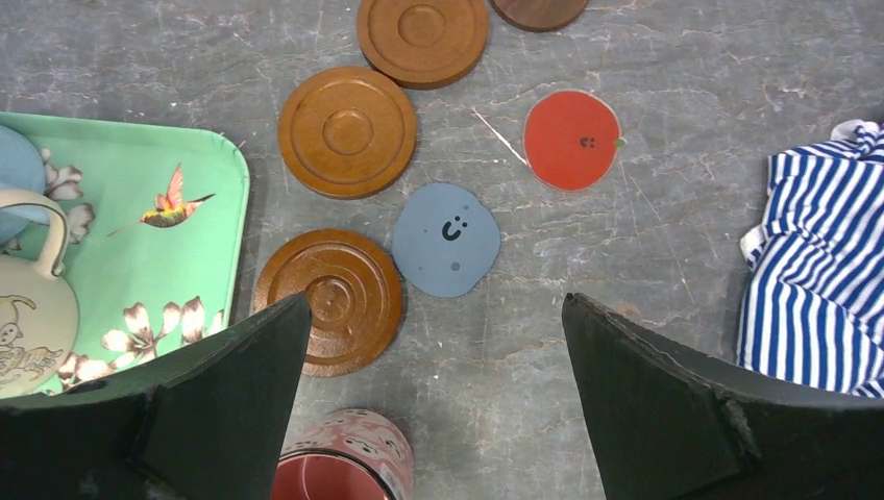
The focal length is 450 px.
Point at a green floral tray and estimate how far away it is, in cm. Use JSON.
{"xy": [145, 181], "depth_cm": 35.2}
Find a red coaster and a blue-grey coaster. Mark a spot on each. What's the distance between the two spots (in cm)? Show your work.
Red coaster: at (572, 127), depth ~ 37.0 cm
Blue-grey coaster: at (446, 231), depth ~ 35.2 cm
Difference in the image plane ~ 13.5 cm
Depth difference = 37.0 - 35.2 = 1.8 cm
Straight-line distance = sqrt(difference in the image plane**2 + depth difference**2) = sqrt(13.5**2 + 1.8**2) = 13.6 cm
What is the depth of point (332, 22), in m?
0.383
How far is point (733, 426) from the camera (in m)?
0.063
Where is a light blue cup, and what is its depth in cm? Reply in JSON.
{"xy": [23, 174], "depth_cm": 32.8}
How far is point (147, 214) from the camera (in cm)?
34.8
